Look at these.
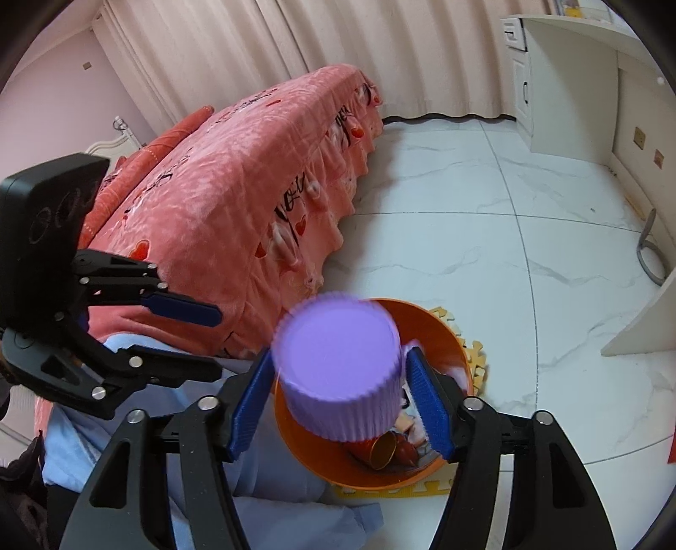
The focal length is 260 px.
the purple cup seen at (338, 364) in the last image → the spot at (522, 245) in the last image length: 828 mm
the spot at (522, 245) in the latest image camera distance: 667 mm
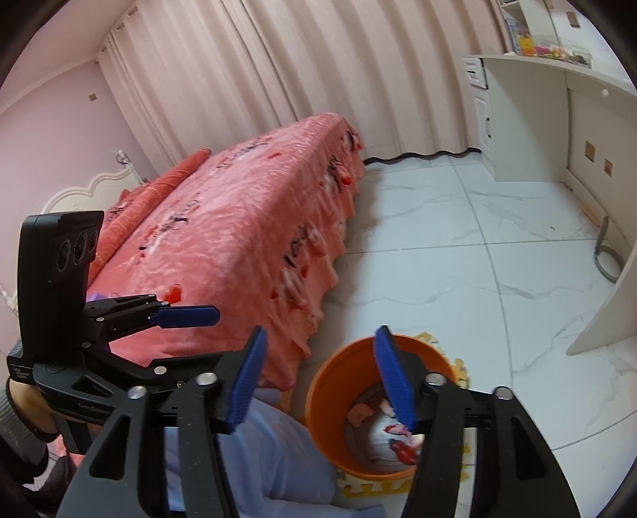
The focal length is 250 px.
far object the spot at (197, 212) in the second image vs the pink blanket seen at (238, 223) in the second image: the spot at (197, 212) in the second image
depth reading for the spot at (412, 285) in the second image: 838 mm
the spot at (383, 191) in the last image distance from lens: 1349 mm
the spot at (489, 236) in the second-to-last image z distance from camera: 730 mm
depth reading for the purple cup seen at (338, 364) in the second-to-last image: 104 mm
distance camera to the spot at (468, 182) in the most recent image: 1134 mm
